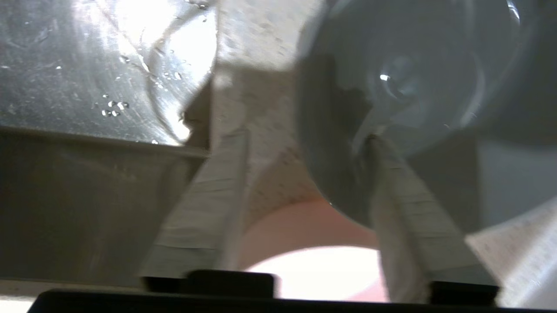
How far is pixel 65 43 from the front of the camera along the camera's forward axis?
323 mm

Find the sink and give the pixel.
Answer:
[87,65]

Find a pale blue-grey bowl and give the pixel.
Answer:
(404, 78)

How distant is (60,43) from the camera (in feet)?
1.06

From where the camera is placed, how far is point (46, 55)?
0.33 metres

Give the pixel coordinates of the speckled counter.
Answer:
(256, 108)

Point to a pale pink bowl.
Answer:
[305,225]
